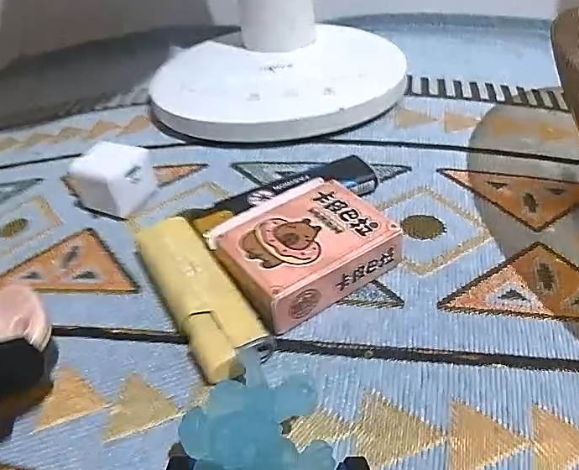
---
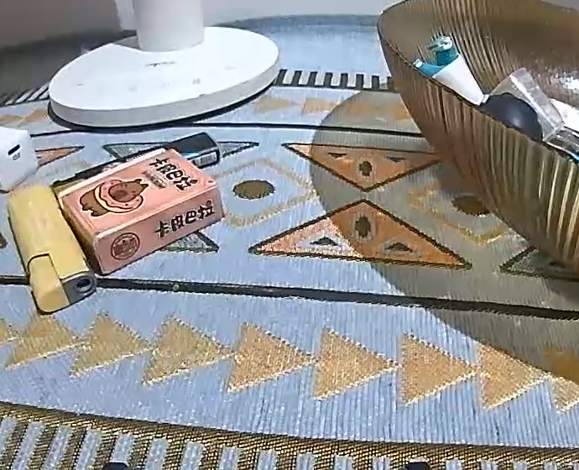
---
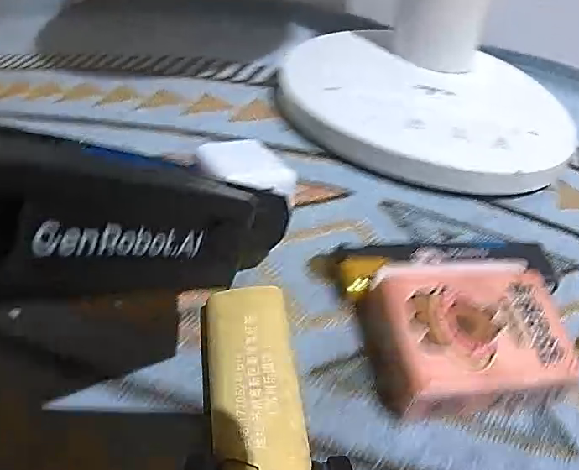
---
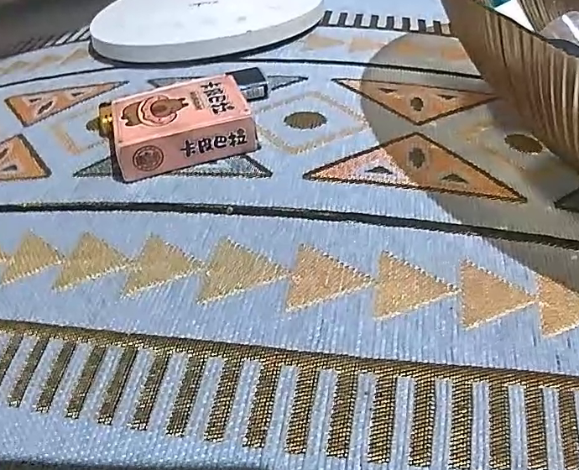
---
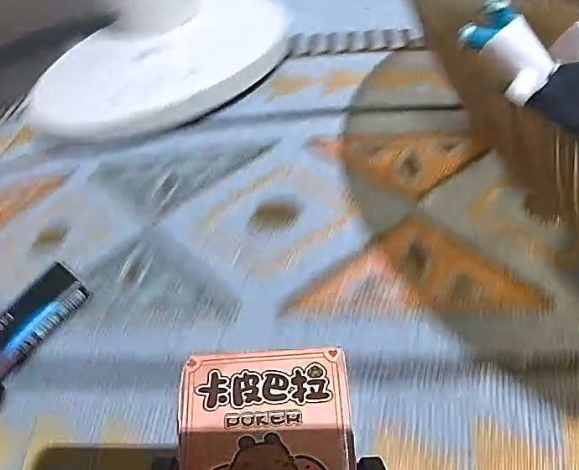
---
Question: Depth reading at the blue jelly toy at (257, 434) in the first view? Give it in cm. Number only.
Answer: 11.8

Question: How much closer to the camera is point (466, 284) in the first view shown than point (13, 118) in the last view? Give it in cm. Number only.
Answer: 12.0

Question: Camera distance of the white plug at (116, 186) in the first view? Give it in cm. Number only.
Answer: 22.0

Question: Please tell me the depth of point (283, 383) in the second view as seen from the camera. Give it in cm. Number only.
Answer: 15.3

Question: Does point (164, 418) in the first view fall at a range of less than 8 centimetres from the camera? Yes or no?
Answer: No

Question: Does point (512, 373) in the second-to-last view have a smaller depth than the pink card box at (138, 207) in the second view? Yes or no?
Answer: Yes

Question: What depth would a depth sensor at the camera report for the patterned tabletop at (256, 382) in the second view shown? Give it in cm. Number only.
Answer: 15.3

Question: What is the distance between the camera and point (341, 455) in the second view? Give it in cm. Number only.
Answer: 13.3

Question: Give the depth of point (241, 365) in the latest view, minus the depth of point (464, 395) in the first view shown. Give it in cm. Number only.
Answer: -2.8

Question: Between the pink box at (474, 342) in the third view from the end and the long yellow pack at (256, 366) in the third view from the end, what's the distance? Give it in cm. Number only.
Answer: 6.0

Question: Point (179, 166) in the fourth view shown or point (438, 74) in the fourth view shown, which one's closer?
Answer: point (179, 166) in the fourth view shown

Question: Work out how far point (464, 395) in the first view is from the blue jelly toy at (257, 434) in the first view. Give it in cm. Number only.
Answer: 7.0

